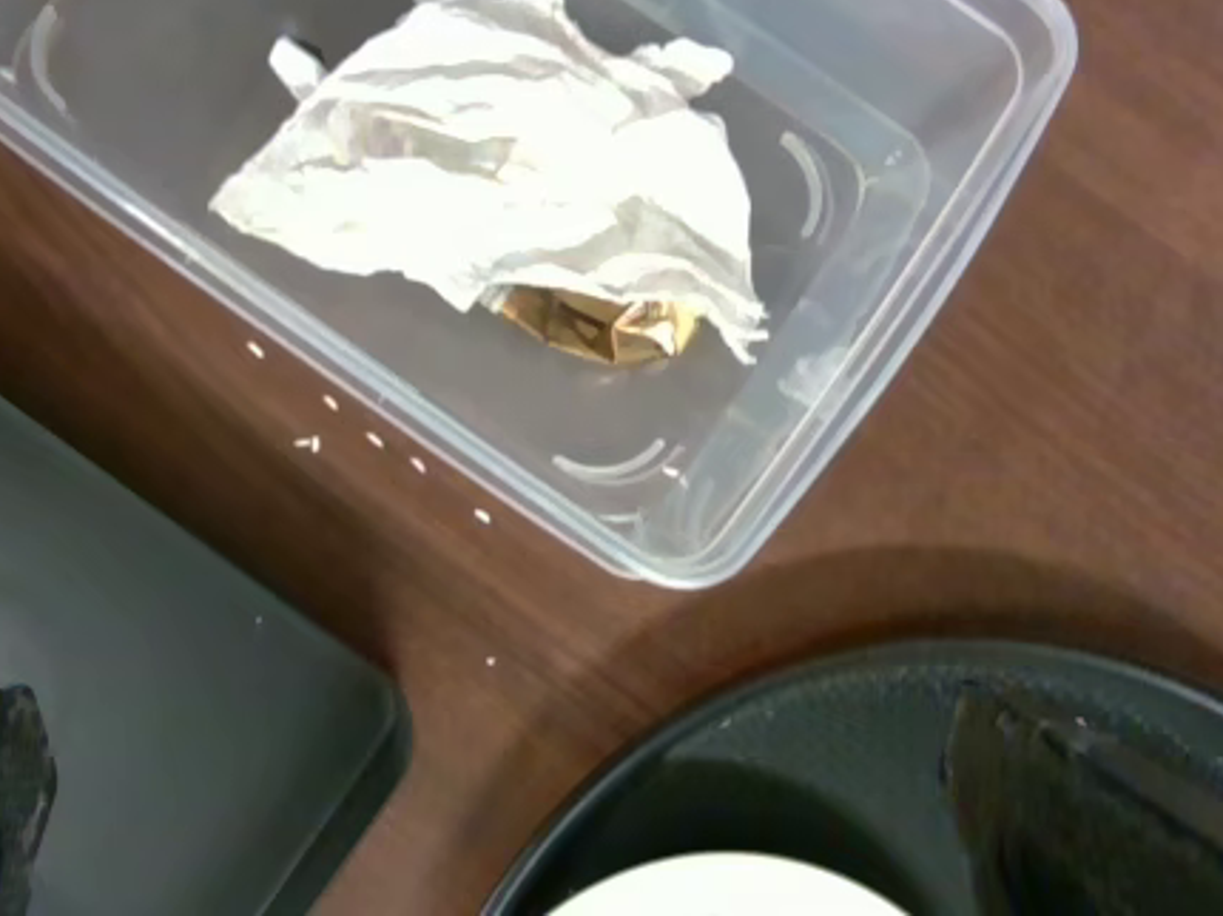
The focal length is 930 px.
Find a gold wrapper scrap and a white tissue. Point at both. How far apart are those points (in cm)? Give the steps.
Gold wrapper scrap: at (621, 334), depth ~ 29.9 cm
White tissue: at (493, 160), depth ~ 29.2 cm
Gap across the image ~ 6.8 cm
Depth gap = 29.9 - 29.2 = 0.7 cm
Straight-line distance = sqrt(gap across the image**2 + depth gap**2) = sqrt(6.8**2 + 0.7**2) = 6.8 cm
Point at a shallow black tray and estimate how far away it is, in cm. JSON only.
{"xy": [792, 772], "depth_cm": 31.1}
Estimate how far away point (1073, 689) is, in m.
0.313
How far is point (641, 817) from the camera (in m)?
0.309
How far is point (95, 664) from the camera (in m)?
0.314
